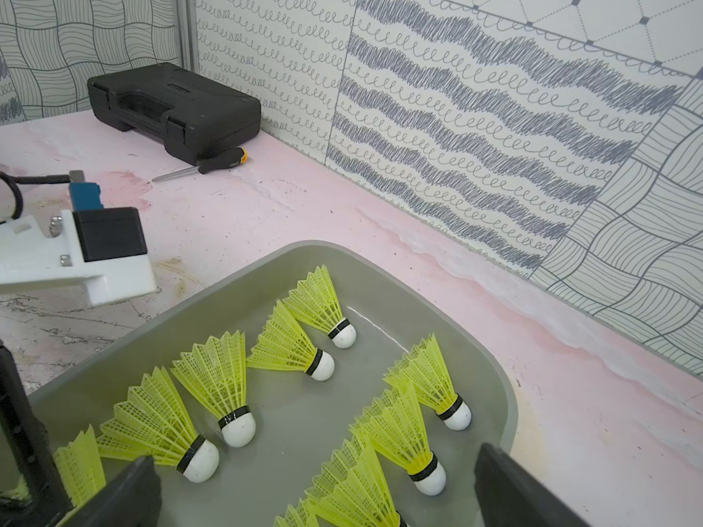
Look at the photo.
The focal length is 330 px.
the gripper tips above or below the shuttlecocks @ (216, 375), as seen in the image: below
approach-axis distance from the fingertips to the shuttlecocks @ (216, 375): 13.8 cm
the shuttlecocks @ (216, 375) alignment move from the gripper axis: left by 7.9 cm / down by 8.8 cm
